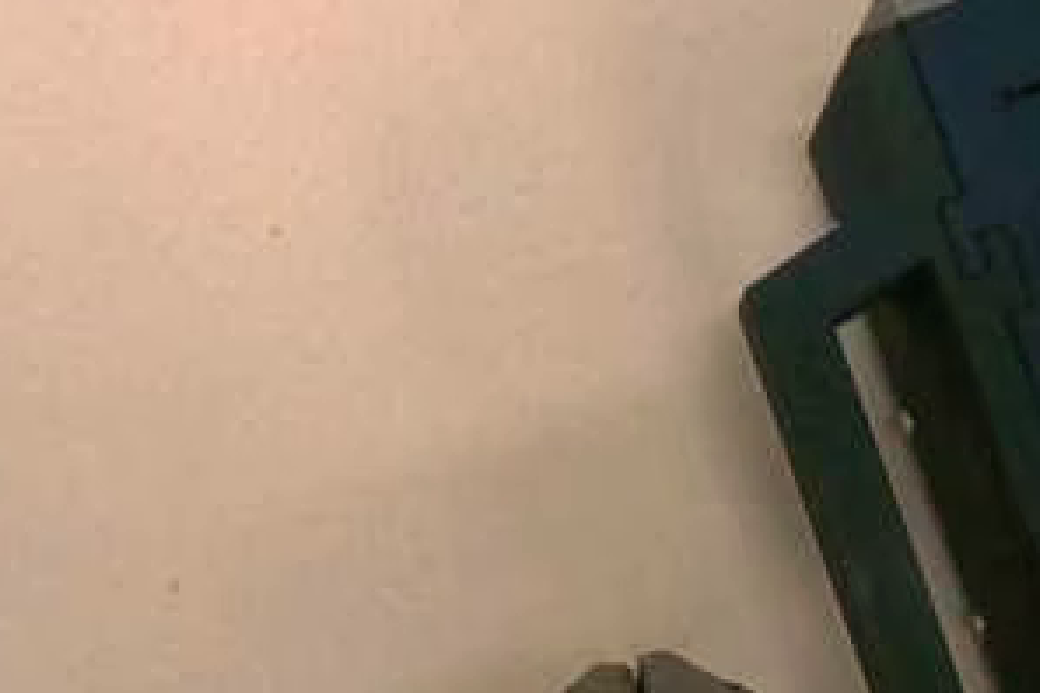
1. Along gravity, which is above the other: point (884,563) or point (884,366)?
Point (884,563).
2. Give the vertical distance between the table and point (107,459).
Roughly 0 mm.
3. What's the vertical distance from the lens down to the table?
Roughly 384 mm.
